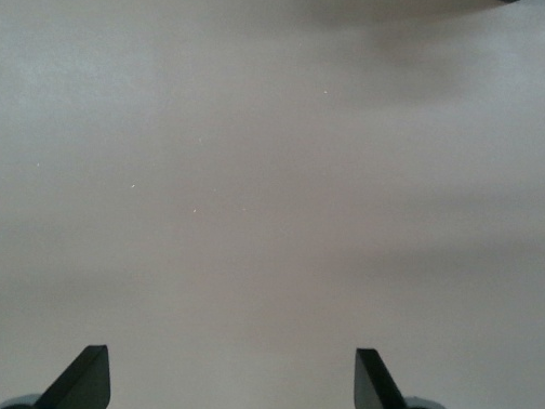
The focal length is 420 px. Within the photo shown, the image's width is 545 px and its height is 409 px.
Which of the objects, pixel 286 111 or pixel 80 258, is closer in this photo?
pixel 286 111

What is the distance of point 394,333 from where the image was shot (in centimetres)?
61.0

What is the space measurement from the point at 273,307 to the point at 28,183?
0.381 meters

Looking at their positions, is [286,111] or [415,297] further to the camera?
[415,297]

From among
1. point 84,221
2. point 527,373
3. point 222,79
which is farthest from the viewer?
point 527,373

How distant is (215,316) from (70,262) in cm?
22.0

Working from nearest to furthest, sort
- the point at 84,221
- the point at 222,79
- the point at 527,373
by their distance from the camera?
the point at 222,79
the point at 84,221
the point at 527,373

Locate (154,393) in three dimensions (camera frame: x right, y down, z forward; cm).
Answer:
(-18.1, 28.9, 63.1)

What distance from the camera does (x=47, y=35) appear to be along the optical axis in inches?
20.63

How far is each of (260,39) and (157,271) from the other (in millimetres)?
342

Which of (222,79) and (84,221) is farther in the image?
(84,221)

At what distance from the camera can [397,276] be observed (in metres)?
0.592

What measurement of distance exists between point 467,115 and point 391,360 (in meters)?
0.363

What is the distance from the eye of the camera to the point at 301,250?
584mm

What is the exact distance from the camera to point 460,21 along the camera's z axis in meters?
0.522

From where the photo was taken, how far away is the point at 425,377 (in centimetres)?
62.5

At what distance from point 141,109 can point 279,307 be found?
0.333 metres

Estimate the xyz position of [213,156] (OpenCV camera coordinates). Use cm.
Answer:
(-7.9, -6.4, 55.6)

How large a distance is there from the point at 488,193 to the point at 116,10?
0.540 m

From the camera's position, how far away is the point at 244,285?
594 mm

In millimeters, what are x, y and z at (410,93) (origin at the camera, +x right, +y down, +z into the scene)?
(177, -142, 540)

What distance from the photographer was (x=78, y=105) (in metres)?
0.542

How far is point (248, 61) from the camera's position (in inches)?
20.92
